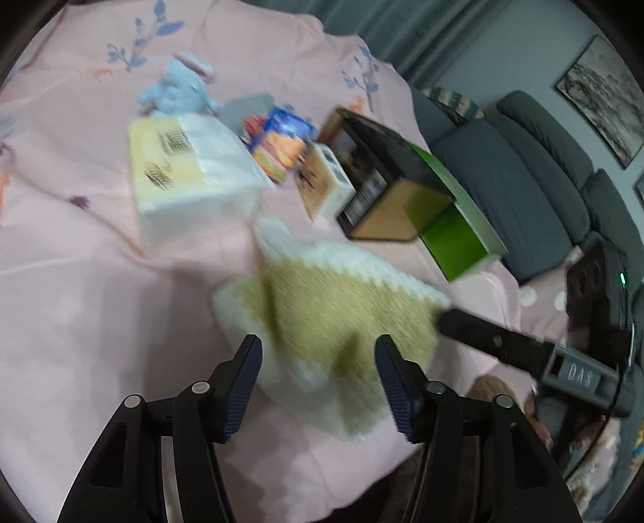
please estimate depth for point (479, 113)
around 84 centimetres
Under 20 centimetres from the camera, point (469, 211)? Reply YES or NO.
NO
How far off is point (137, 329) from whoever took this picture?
around 12 centimetres
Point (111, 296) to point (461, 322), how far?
around 22 centimetres
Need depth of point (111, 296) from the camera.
around 12 centimetres
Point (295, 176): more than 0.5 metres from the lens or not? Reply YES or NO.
NO
